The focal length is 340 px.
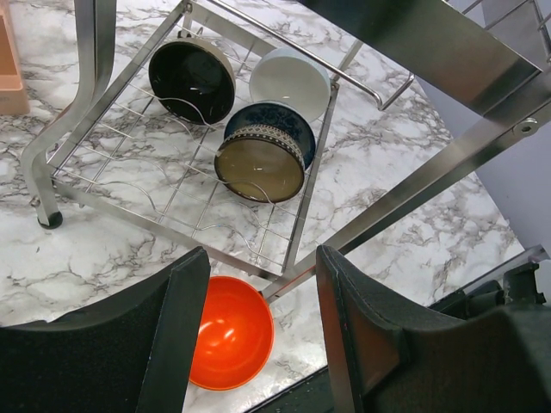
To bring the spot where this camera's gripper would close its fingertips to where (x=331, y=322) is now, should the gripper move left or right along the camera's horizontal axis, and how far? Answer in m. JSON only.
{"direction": "right", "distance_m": 0.024}

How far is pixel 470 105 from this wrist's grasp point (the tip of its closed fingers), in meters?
0.123

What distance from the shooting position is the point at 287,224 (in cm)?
50.0

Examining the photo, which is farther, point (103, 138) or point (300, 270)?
point (103, 138)

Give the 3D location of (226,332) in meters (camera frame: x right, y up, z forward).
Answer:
(-0.059, -0.138, 0.381)

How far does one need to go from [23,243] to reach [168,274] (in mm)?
344

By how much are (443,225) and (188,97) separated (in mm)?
509

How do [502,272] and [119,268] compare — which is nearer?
[119,268]

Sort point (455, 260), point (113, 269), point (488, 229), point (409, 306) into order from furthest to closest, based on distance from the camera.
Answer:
point (488, 229) → point (455, 260) → point (113, 269) → point (409, 306)

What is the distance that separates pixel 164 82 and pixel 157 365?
0.425 metres

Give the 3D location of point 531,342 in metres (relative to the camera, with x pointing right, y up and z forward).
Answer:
(0.024, -0.012, 0.032)

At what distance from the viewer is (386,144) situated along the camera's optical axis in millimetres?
677

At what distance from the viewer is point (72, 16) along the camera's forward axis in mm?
506

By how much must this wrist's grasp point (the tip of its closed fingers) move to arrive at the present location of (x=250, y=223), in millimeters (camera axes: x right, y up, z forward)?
(-33, 1, 327)

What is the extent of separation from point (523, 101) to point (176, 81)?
1.316 ft

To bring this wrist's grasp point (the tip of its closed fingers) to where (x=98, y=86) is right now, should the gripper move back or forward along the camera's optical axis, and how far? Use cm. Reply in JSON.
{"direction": "forward", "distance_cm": 3.6}

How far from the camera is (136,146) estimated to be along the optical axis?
1.498 feet

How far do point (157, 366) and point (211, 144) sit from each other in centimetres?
45.2

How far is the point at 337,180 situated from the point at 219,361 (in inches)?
13.66

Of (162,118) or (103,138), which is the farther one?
(162,118)

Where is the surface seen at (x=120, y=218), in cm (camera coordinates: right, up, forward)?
(-18.9, -0.9, 40.3)

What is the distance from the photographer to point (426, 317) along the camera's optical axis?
0.068 metres

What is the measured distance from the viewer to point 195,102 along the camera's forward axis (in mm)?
461

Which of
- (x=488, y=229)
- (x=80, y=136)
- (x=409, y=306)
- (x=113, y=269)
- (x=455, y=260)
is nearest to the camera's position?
(x=409, y=306)

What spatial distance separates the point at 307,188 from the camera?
0.478 metres

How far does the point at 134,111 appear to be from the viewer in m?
0.477

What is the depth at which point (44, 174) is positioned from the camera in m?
0.300
